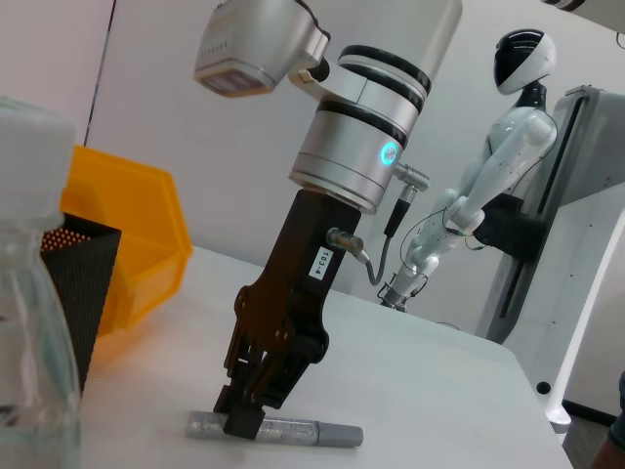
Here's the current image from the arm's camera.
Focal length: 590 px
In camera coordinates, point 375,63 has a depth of one foot.
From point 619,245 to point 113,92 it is eight feet.
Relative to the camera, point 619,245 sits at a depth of eight feet.
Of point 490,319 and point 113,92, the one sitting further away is point 490,319.
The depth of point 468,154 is eight feet.
